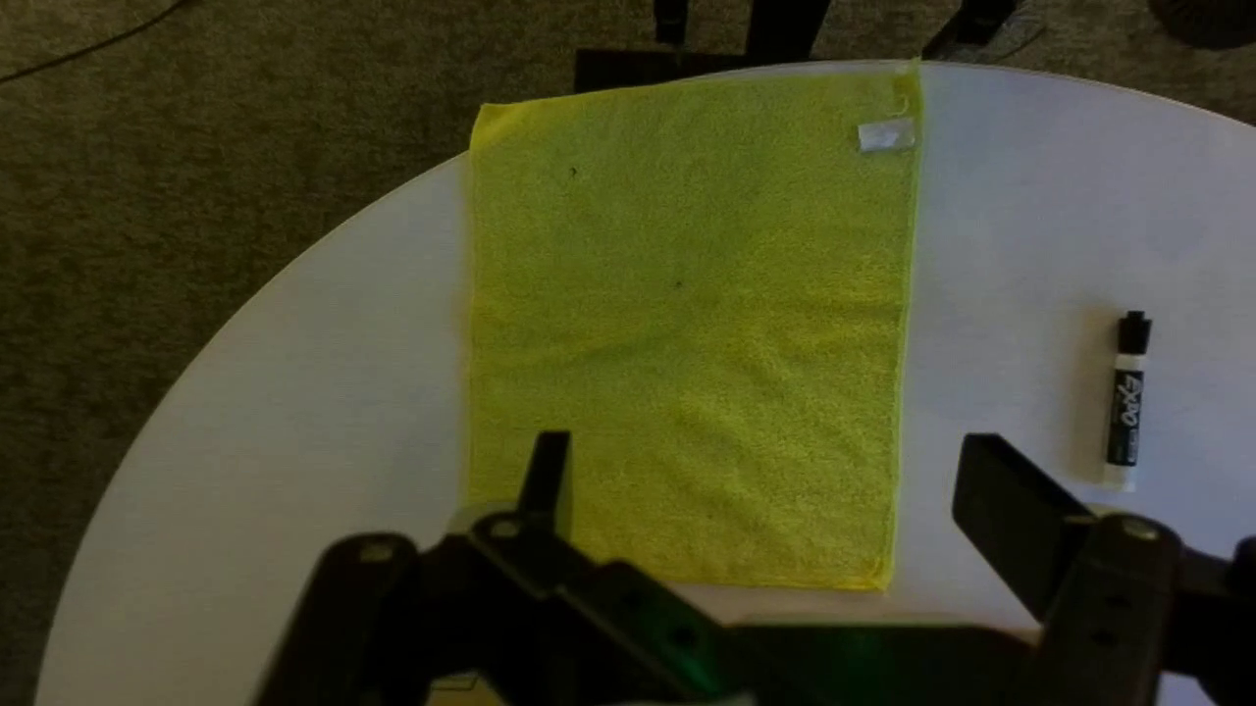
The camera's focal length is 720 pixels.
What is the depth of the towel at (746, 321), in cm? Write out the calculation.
True size ≈ 32.4 cm
Opposite edges: (465, 309), (905, 329)
Size in pixels = √((905 − 465)² + (329 − 309)²) = 440 px
Distance from the camera = focal length × true size ÷ size in pixels = 720 × 32.4 ÷ 440 = 53.0 cm
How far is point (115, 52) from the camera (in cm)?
142.0
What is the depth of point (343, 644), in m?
0.09
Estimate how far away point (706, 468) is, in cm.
54.1
